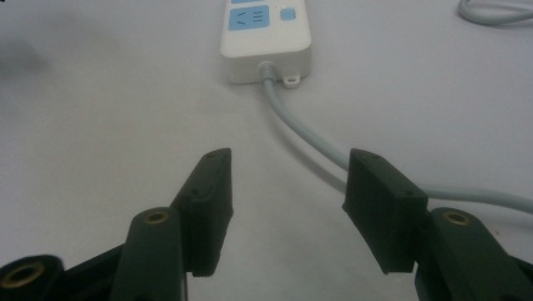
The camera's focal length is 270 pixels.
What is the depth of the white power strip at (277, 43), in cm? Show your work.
Real size ~ 6.9 cm
Edges: (221, 43), (311, 43)
Apparent size = 311 - 221 = 90 px
Depth = focal length * real size / apparent size = 270 * 6.9 / 90 = 20.7 cm
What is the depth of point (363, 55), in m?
0.23
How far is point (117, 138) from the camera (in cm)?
20.8
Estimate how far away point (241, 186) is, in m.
0.18
